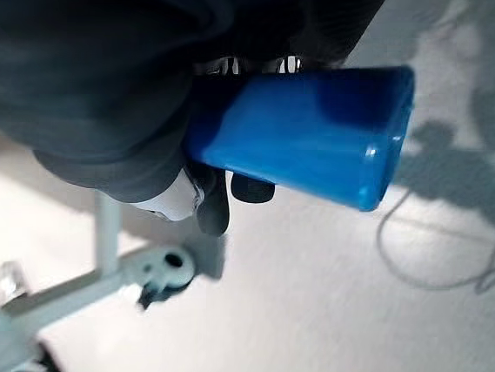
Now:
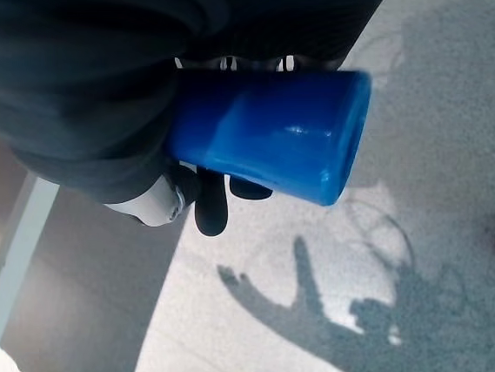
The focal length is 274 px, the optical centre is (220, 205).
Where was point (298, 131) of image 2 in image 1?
moved
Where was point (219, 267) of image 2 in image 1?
hidden
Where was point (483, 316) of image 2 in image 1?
out of view
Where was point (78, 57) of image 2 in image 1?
on the gripper
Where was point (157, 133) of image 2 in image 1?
on the gripper
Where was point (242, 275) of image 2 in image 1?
hidden
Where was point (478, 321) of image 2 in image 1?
out of view
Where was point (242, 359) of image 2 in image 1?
hidden
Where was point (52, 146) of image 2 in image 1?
on the gripper
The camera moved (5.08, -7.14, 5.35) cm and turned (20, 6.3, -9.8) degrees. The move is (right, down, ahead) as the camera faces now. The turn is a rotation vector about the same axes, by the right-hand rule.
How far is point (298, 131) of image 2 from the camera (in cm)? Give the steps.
Match in image 1: it moved, so can't triangulate
Depth by eye ~ 7.4 cm
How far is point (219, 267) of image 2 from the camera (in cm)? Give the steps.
Match in image 1: hidden, so can't triangulate
Depth by eye ~ 42.4 cm
